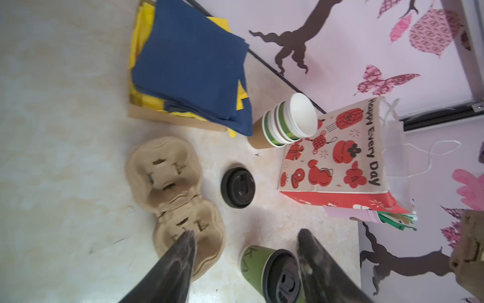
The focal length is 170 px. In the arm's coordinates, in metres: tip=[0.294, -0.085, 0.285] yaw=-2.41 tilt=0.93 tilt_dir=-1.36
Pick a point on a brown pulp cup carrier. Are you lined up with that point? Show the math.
Brown pulp cup carrier: at (163, 169)
Spot straight below the gripper: (168, 216)
Gap right in the picture ≈ -0.009 m
Gap up in the picture ≈ 0.070 m
Picture right, in the arm's axes = (cos(yaw), sin(yaw)) = (cos(-2.41), sin(-2.41)) = (-0.744, -0.668)
Picture up, in the arm's axes = (-sin(yaw), cos(yaw)) = (0.668, -0.744)
Move = gap right × picture right + gap up × picture up = -0.009 × (-0.744, -0.668) + 0.070 × (0.668, -0.744) = (0.053, -0.046) m
Target = tip + move = (0.294, -0.085) + (0.053, -0.046) = (0.347, -0.131) m
Length of the move = √(0.053² + (-0.046)²) = 0.070 m
Lined up (within 0.02 m)? 0.070 ≥ 0.02, so no
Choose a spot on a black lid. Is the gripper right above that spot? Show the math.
Black lid: at (237, 186)
Spot straight below the gripper: (168, 216)
Gap right in the picture ≈ 0.149 m
Gap up in the picture ≈ 0.049 m
Picture right, in the arm's axes = (cos(yaw), sin(yaw)) = (cos(-2.41), sin(-2.41)) = (-0.744, -0.668)
Picture up, in the arm's axes = (-sin(yaw), cos(yaw)) = (0.668, -0.744)
Move = gap right × picture right + gap up × picture up = 0.149 × (-0.744, -0.668) + 0.049 × (0.668, -0.744) = (-0.078, -0.136) m
Target = tip + move = (0.294, -0.085) + (-0.078, -0.136) = (0.216, -0.221) m
Length of the move = √((-0.078)² + (-0.136)²) = 0.157 m
Lined up (within 0.02 m)? 0.157 ≥ 0.02, so no
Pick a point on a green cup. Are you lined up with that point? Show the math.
Green cup: at (269, 268)
Spot straight below the gripper: (168, 216)
Gap right in the picture ≈ 0.170 m
Gap up in the picture ≈ -0.086 m
Picture right, in the arm's axes = (cos(yaw), sin(yaw)) = (cos(-2.41), sin(-2.41)) = (-0.744, -0.668)
Picture up, in the arm's axes = (-sin(yaw), cos(yaw)) = (0.668, -0.744)
Move = gap right × picture right + gap up × picture up = 0.170 × (-0.744, -0.668) + (-0.086) × (0.668, -0.744) = (-0.184, -0.050) m
Target = tip + move = (0.294, -0.085) + (-0.184, -0.050) = (0.110, -0.135) m
Length of the move = √((-0.184)² + (-0.050)²) = 0.191 m
Lined up (within 0.02 m)? 0.191 ≥ 0.02, so no
